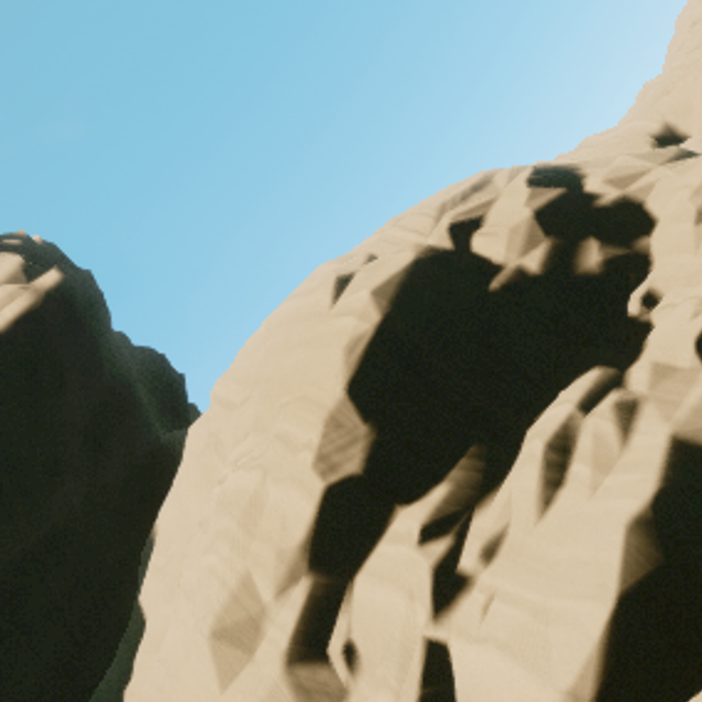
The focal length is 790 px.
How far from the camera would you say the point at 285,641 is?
13.3 metres

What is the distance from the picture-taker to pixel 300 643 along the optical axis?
13.3 metres

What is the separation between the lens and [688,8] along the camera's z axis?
44.5 m

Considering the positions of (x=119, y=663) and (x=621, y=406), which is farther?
(x=119, y=663)

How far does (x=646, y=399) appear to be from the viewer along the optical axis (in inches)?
564

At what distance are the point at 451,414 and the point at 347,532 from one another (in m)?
2.85

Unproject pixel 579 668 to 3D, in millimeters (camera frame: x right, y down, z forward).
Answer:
(2722, 3738, 11129)

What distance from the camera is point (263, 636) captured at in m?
13.6

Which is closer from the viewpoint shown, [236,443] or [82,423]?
[236,443]

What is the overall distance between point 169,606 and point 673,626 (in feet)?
36.7

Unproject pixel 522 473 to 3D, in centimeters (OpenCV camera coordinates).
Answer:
(262, 177, 1350)

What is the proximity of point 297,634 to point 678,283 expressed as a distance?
975cm

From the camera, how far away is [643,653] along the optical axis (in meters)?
11.3

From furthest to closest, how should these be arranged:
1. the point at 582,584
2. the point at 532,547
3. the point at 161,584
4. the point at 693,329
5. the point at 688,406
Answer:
the point at 161,584 → the point at 693,329 → the point at 688,406 → the point at 532,547 → the point at 582,584

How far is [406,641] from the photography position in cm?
1251

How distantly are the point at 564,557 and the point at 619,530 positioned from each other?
92cm

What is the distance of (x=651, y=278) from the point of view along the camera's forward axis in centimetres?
1716

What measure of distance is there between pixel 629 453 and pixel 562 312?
15.5 feet

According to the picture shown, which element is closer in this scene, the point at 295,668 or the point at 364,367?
the point at 295,668

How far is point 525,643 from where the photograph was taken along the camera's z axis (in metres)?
11.6

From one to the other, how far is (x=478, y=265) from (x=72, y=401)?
773 inches

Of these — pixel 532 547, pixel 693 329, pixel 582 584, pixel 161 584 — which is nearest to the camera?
pixel 582 584

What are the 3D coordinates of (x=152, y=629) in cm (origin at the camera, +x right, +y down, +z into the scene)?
(-463, 607, 1913)
